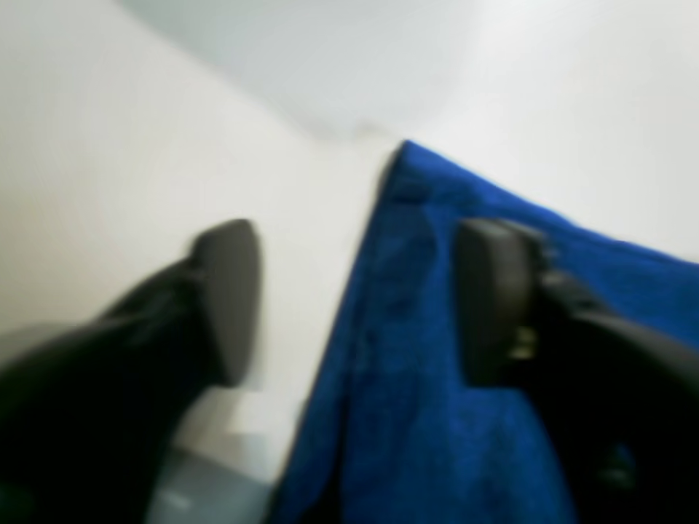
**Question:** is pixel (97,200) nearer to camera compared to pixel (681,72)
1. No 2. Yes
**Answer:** 2

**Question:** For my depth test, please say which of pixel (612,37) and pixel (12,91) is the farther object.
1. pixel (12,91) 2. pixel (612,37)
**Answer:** 2

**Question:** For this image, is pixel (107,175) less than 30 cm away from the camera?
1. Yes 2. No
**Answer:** 1

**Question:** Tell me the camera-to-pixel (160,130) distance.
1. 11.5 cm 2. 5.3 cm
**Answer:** 1

